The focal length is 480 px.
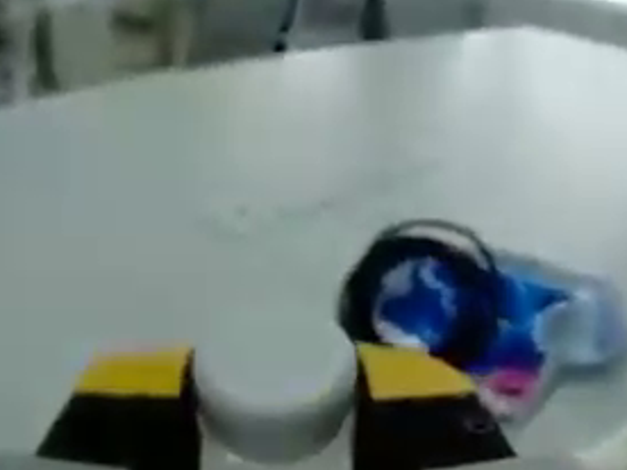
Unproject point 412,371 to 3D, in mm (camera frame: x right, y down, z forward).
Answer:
(22, 30, 101)

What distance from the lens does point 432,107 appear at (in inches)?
30.50

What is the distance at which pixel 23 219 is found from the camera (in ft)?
1.390

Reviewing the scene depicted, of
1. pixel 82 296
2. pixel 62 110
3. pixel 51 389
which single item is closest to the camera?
pixel 51 389

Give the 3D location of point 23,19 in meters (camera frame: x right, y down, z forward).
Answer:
(-1.296, -0.926, 1.717)

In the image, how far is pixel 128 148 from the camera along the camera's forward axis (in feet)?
1.911

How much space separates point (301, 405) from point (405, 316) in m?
0.246

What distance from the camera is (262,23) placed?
4.368 feet

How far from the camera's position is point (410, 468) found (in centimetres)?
7.0

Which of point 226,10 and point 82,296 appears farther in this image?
point 226,10

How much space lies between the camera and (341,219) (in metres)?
0.466

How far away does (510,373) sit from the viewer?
11.15 inches

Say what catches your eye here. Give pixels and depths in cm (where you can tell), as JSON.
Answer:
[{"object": "black cable coil", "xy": [419, 273]}, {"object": "small bottle", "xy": [280, 398], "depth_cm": 9.3}]

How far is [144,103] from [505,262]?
0.619m

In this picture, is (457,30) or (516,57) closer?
(516,57)

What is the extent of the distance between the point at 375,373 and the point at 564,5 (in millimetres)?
2659

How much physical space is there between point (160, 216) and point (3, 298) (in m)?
0.174

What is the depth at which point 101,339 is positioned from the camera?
0.310m
